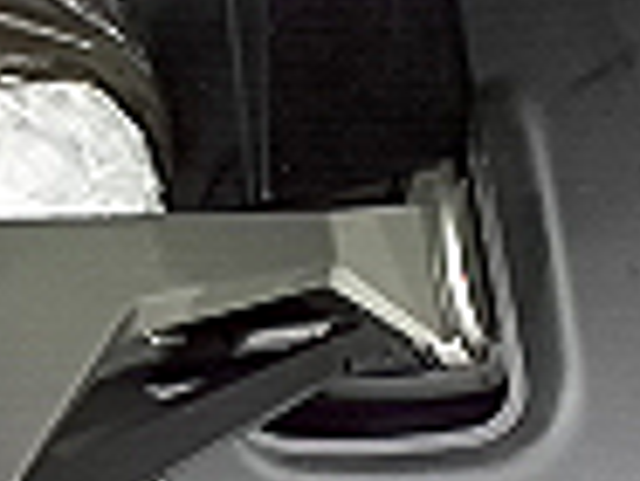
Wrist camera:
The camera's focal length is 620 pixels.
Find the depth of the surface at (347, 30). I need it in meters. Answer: 0.500 meters from the camera.
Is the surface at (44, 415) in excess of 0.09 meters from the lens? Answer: yes
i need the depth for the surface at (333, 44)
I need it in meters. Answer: I'd say 0.510 meters.
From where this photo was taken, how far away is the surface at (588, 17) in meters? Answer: 0.419 meters, roughly.
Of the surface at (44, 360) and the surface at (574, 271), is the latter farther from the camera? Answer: yes
